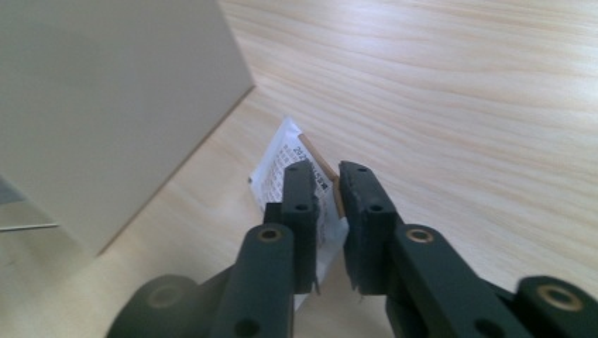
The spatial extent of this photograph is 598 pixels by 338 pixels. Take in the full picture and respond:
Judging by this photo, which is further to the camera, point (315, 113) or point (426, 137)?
point (315, 113)

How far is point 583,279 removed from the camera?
0.10 m

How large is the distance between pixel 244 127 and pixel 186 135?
0.03 m

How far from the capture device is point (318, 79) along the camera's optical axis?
17.9cm

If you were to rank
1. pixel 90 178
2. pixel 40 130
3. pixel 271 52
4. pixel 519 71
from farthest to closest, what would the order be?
pixel 271 52 > pixel 519 71 > pixel 90 178 > pixel 40 130

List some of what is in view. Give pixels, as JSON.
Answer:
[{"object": "white packet", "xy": [278, 164]}]

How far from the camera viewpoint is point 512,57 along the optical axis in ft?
0.51

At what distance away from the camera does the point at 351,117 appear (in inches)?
6.24

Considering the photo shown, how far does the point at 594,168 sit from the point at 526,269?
51 mm

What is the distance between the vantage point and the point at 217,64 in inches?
6.27

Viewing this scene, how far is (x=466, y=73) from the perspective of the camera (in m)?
0.16

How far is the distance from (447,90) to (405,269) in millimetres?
120

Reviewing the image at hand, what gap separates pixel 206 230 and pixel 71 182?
0.06 meters

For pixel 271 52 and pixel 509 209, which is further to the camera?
pixel 271 52

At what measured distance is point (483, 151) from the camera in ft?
0.43

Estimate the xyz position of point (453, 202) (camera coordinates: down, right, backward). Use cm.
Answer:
(1.4, 6.3, -12.5)

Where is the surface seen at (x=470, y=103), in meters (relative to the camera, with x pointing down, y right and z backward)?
(-0.031, 0.083, -0.146)

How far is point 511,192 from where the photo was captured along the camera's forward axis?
0.12 m
